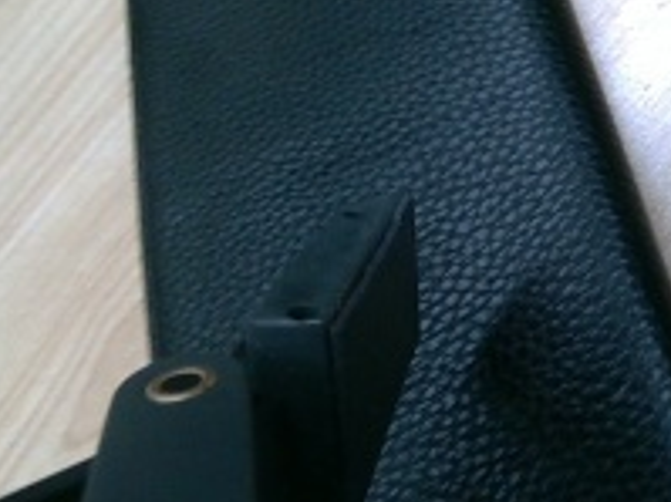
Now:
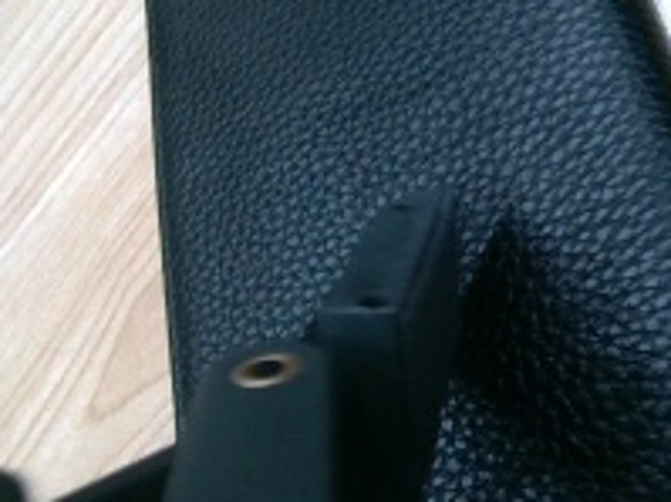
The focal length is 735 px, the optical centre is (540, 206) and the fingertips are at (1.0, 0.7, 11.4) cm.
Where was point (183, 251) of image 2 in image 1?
[164, 293]
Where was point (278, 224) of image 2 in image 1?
[253, 270]
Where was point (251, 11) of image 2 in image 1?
[230, 70]
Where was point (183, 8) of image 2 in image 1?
[166, 62]
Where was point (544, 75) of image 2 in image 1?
[499, 145]
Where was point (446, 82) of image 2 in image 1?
[410, 146]
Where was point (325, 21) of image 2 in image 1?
[300, 84]
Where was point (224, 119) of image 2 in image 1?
[203, 170]
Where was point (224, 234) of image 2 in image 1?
[202, 278]
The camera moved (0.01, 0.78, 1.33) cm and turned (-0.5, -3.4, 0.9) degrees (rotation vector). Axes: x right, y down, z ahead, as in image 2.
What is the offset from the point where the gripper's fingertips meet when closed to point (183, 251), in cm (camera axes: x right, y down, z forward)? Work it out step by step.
Match in image 1: (164, 293)
Lens distortion: small
Corrected for the turn = (164, 293) rotated by (0.5, 3.4, -0.9) degrees = (219, 290)
Shift in y = 290 - 251 = 39 px
Pixels from centre = 290 - 206 = 84 px
Depth = (focal length * move down - pixels from centre * move ahead) / shift = (735 * 0.78 - 84 * 1.33) / 39 = (573.3 - 111.72) / 39 = 461.58 / 39 = 11.8 cm
Right of the camera = (x - centre x) * depth / focal length = (183 - 540) * 11.8 / 735 = -5.7 cm
Down from the camera = (y - centre y) * depth / focal length = (251 - 206) * 11.8 / 735 = 0.7 cm
From the fingertips = (right, down, depth) - fingertips = (-5.7, 0.7, 11.8) - (1.0, 0.7, 11.4) = (-6.7, 0.0, 0.4) cm
Would the fingertips close on that exact spot? no
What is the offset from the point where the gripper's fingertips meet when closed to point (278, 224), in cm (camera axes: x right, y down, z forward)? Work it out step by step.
Match in image 1: (253, 270)
Lens distortion: small
Corrected for the turn = (253, 270) rotated by (0.5, 3.4, -0.9) degrees = (303, 266)
Shift in y = 266 - 224 = 42 px
Pixels from centre = 266 - 206 = 60 px
Depth = (focal length * move down - pixels from centre * move ahead) / shift = (735 * 0.78 - 60 * 1.33) / 42 = (573.3 - 79.8) / 42 = 493.5 / 42 = 11.8 cm
Right of the camera = (x - centre x) * depth / focal length = (278 - 540) * 11.8 / 735 = -4.2 cm
Down from the camera = (y - centre y) * depth / focal length = (224 - 206) * 11.8 / 735 = 0.3 cm
From the fingertips = (right, down, depth) - fingertips = (-4.2, 0.3, 11.8) - (1.0, 0.7, 11.4) = (-5.2, -0.4, 0.4) cm
Would the fingertips close on that exact spot? no
